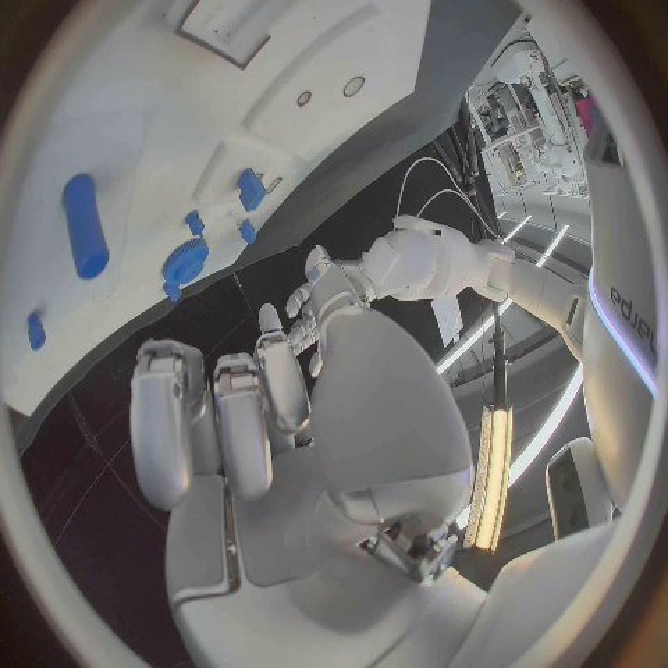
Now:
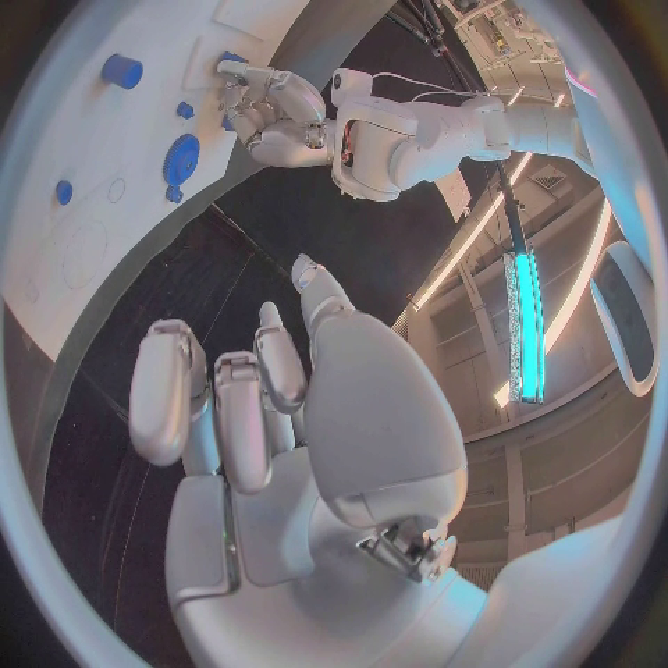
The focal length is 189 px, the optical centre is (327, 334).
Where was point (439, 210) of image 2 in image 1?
[431, 335]
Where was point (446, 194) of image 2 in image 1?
[440, 321]
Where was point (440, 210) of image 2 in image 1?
[432, 335]
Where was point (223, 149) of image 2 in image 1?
[233, 250]
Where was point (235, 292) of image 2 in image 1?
[219, 353]
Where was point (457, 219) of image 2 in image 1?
[446, 344]
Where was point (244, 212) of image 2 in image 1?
[247, 275]
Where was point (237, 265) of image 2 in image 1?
[227, 325]
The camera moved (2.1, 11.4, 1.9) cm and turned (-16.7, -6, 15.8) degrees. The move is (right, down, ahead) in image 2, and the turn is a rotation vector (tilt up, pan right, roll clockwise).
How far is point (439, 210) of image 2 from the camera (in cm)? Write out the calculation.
In image 1: (431, 335)
Lens distortion: too large to triangulate
Depth ≈ 98.5 cm
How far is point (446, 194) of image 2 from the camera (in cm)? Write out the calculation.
In image 1: (440, 321)
Lens distortion: too large to triangulate
Depth ≈ 93.5 cm
